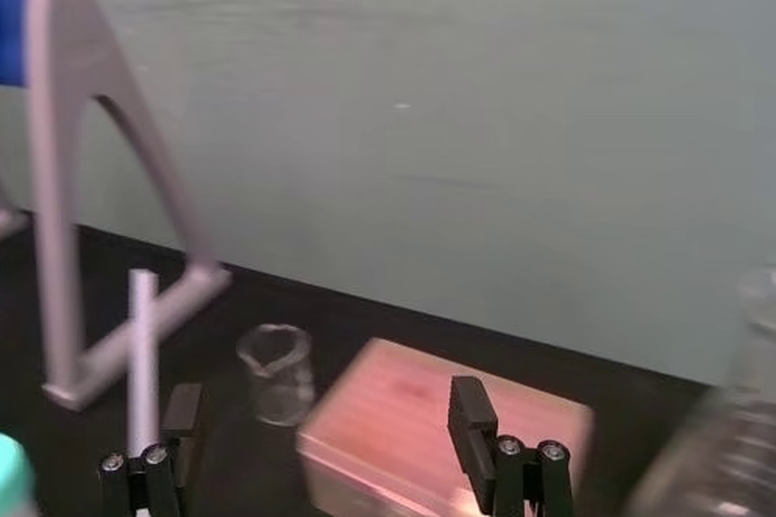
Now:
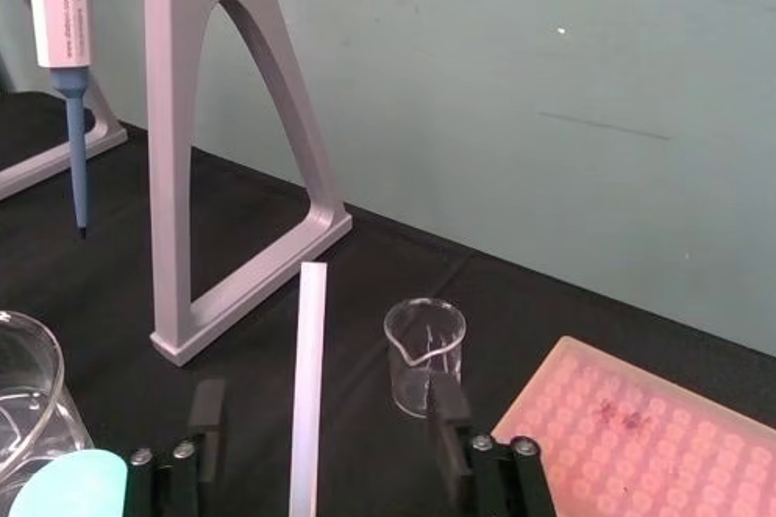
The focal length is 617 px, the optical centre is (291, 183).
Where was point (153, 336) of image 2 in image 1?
[46, 386]
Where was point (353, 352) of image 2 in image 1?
[227, 382]
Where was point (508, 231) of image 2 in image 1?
[385, 283]
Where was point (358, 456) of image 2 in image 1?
[228, 463]
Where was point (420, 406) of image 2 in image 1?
[284, 417]
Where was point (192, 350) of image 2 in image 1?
[90, 397]
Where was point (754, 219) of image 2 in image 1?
[569, 249]
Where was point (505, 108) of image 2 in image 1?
[366, 174]
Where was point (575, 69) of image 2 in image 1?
[416, 137]
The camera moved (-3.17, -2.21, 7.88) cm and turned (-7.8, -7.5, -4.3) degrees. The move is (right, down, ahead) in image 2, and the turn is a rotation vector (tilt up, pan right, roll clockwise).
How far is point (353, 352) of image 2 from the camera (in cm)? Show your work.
Match in image 1: (227, 382)
Lens distortion: small
Corrected for the turn = (227, 382) rotated by (7.8, 7.5, 4.3) degrees = (298, 290)
Disparity in y = 290 - 352 = -62 px
Pixels from centre = 290 - 183 = 107 px
Depth = (focal length * move down - pixels from centre * move ahead) / disparity = (617 * (-2.21) - 107 * 7.88) / (-62) = (-1363.57 - 843.16) / (-62) = -2206.73 / (-62) = 35.6 cm
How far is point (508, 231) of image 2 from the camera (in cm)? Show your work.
Match in image 1: (385, 283)
Lens distortion: small
Corrected for the turn = (385, 283) rotated by (7.8, 7.5, 4.3) degrees = (463, 210)
Disparity in x = 463 - 508 = -45 px
Pixels from centre = 463 - 291 = 172 px
Depth = (focal length * move right - pixels from centre * move ahead) / disparity = (617 * (-3.17) - 172 * 7.88) / (-45) = (-1955.89 - 1355.36) / (-45) = -3311.25 / (-45) = 73.6 cm
